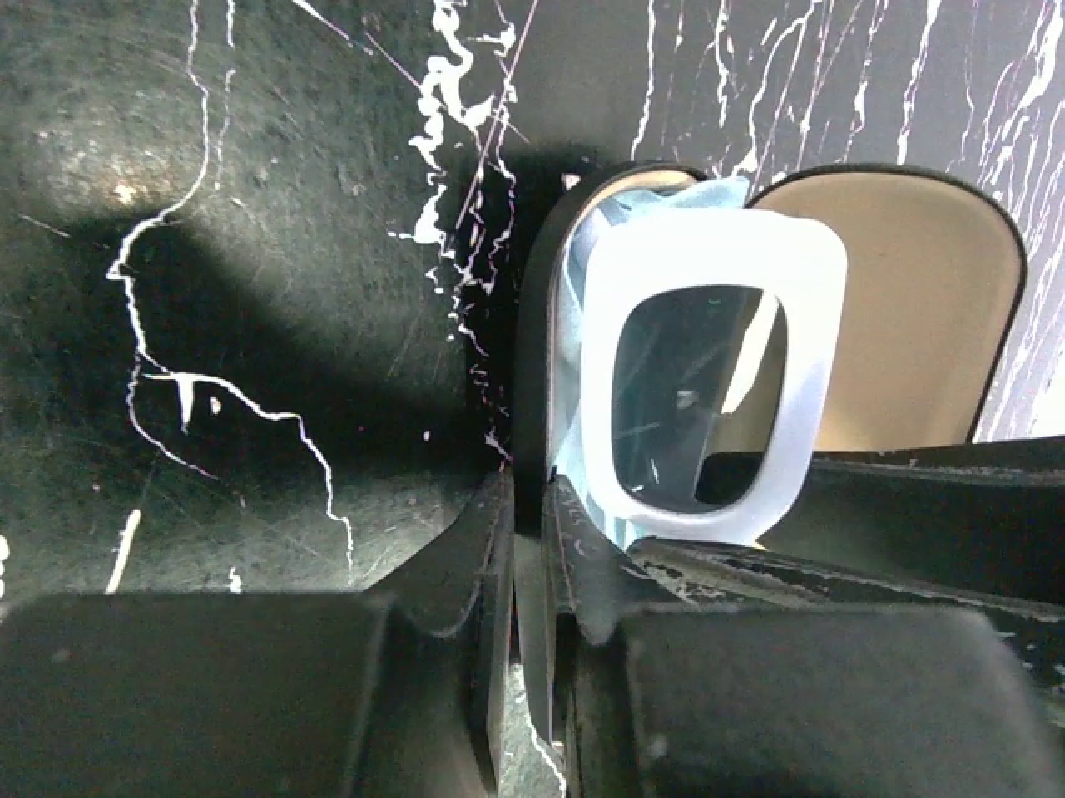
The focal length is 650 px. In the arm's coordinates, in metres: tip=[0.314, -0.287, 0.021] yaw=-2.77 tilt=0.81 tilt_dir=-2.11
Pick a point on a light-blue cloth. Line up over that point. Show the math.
Light-blue cloth: at (711, 195)
Spot straight below the gripper: (526, 489)
Error right in the image ≈ 0.035 m
Error up in the image ≈ 0.065 m
Image right, in the arm's axes = (cos(yaw), sin(yaw)) = (cos(-2.77), sin(-2.77)) = (-0.932, -0.363)
Image up, in the arm's axes = (-sin(yaw), cos(yaw)) = (0.363, -0.932)
Move = error right · image right + error up · image up = 0.035 · (-0.932, -0.363) + 0.065 · (0.363, -0.932) = (-0.009, -0.073) m
Target = tip + move = (0.314, -0.287) + (-0.009, -0.073) = (0.305, -0.360) m
Distance to move = √((-0.009)² + (-0.073)²) = 0.074 m
Lined up before moving (within 0.02 m)? 0.074 ≥ 0.02, so no
